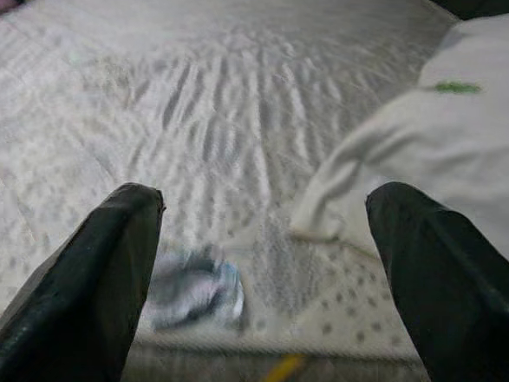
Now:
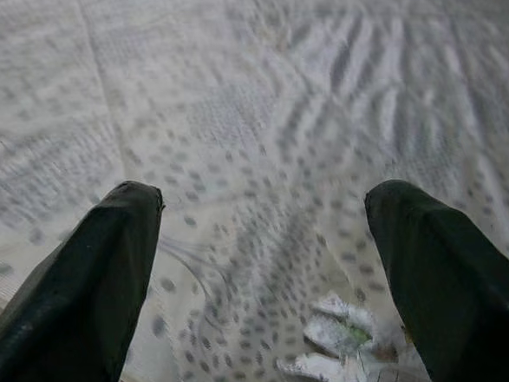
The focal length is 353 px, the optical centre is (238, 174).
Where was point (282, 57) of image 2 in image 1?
[128, 113]
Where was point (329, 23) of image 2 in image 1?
[165, 75]
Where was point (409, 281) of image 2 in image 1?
on the gripper
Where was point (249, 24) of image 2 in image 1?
[103, 91]
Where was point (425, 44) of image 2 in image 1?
[236, 74]
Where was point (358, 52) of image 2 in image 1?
[185, 94]
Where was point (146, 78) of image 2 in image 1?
[27, 155]
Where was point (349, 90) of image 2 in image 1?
[176, 125]
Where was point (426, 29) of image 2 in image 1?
[238, 61]
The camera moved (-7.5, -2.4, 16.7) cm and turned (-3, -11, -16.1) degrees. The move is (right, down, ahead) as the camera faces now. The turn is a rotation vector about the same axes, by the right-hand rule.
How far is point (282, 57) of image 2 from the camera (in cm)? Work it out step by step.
Same point in image 1: (128, 113)
Lens distortion: small
Corrected for the turn = (128, 113) rotated by (3, 11, 16.1) degrees = (220, 78)
Shift in x = 220 - 282 = -62 px
Pixels from centre = 220 - 238 = -18 px
Depth = (focal length · move right - pixels from centre · move ahead) / shift = (353 · (-7.5) - (-18) · 16.7) / (-62) = (-2647.5 - (-300.6)) / (-62) = -2346.9 / (-62) = 37.9 cm
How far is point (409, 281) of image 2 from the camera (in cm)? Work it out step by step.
Same point in image 1: it moves with the camera, so can't triangulate
Depth by eye ≈ 8.0 cm
